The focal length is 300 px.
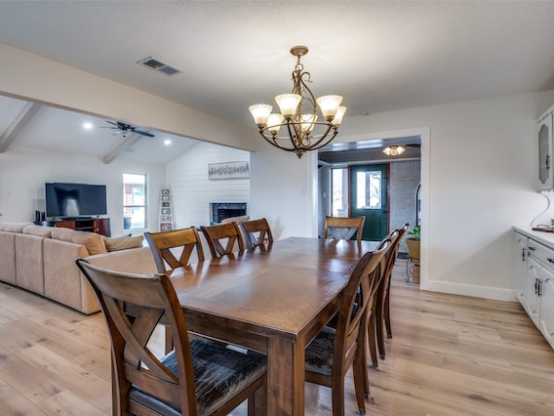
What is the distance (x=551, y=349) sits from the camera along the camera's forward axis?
2524mm

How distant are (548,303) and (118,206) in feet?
28.7

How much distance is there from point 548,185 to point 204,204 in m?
7.21

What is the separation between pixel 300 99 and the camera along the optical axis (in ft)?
7.67

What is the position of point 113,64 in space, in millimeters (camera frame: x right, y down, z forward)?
(-1469, -1283, 2657)

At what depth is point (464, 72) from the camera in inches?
117

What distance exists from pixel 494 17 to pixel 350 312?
215cm

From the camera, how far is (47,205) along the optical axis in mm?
6680

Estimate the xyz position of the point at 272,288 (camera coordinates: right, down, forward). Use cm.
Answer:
(-2, 40, 152)

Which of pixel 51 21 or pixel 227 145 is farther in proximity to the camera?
pixel 227 145

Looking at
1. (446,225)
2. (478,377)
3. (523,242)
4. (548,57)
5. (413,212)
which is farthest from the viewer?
(413,212)

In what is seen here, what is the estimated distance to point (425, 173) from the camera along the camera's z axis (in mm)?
4113

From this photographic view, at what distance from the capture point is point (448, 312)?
3.33 m

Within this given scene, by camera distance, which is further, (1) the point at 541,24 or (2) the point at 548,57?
(2) the point at 548,57

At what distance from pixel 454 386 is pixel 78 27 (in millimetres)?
3536

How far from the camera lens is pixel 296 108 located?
2.33m

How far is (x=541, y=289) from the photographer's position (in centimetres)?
262

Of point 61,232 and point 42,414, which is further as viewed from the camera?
point 61,232

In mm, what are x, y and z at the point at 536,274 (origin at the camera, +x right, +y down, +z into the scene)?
(2279, 587, 2766)

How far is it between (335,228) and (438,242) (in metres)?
1.54

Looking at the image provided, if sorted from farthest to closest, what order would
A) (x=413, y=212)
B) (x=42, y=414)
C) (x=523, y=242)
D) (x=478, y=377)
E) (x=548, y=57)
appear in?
(x=413, y=212), (x=523, y=242), (x=548, y=57), (x=478, y=377), (x=42, y=414)

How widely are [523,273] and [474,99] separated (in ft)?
6.83

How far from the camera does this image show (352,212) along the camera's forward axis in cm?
793
